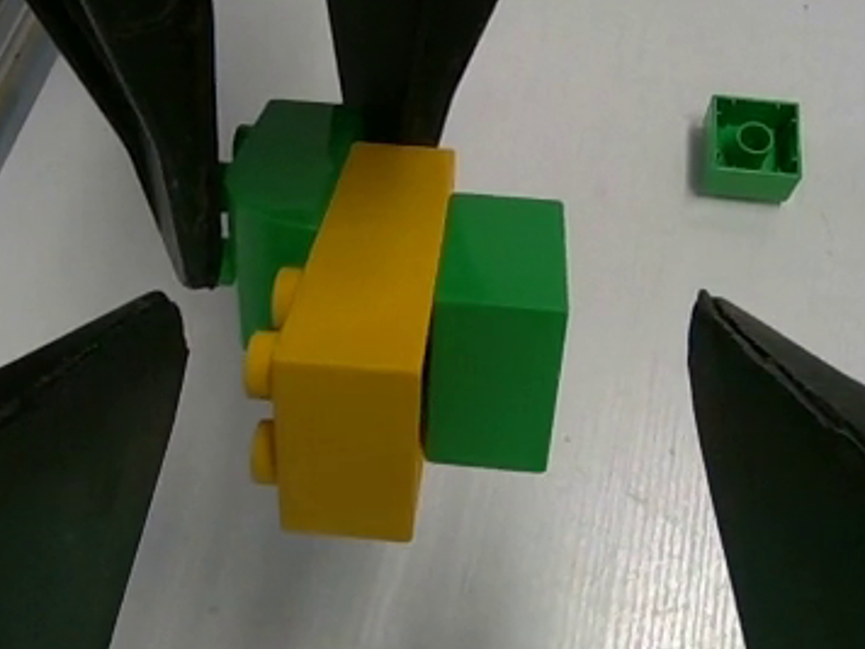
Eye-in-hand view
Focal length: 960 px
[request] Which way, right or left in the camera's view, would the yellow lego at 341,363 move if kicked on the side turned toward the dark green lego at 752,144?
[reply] left
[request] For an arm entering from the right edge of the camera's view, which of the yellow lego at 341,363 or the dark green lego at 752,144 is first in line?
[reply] the dark green lego
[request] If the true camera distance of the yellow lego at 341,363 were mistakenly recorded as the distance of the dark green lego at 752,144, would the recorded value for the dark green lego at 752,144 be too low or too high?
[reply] too low
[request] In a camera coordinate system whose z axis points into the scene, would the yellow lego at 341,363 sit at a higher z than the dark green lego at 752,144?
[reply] no
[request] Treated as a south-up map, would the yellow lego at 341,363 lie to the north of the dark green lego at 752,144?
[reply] yes
